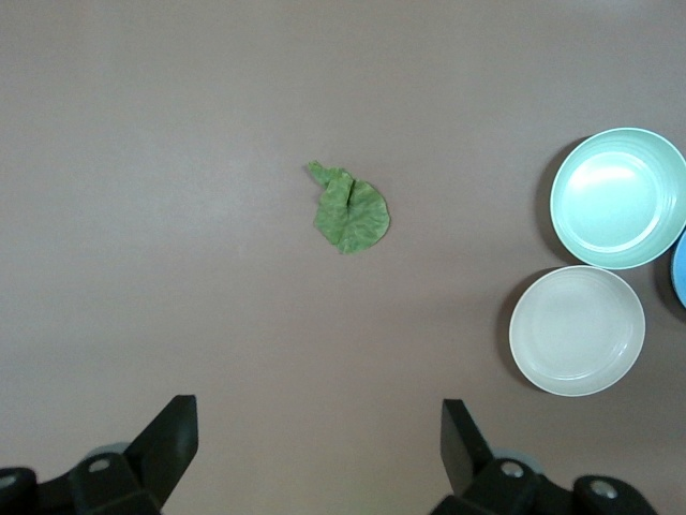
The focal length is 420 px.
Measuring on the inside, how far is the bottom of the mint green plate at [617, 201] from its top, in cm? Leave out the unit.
1.6
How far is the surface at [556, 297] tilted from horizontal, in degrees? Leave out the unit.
3
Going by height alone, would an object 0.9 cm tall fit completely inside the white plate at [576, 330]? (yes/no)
Yes.
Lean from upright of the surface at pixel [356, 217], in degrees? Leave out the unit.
83
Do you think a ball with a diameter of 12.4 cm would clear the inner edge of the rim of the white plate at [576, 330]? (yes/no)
Yes.
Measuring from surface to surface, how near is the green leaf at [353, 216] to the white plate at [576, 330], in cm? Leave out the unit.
22.2
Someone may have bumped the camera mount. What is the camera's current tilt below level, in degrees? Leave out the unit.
84
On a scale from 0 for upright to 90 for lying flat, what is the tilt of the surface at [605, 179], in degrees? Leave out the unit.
90
